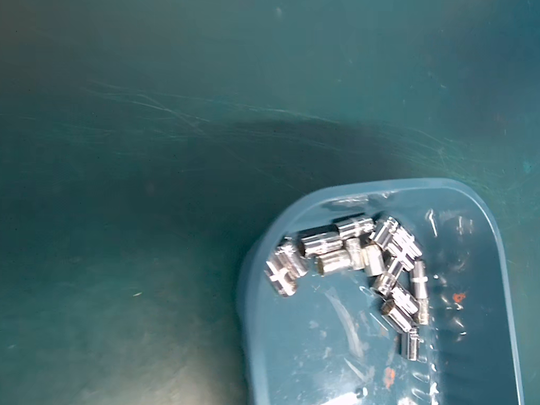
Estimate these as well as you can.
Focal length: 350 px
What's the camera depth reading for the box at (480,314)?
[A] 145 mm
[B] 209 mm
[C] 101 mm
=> [B] 209 mm
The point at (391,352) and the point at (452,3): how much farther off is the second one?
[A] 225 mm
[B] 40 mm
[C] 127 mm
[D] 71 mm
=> [B] 40 mm
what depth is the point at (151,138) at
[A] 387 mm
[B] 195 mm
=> [B] 195 mm
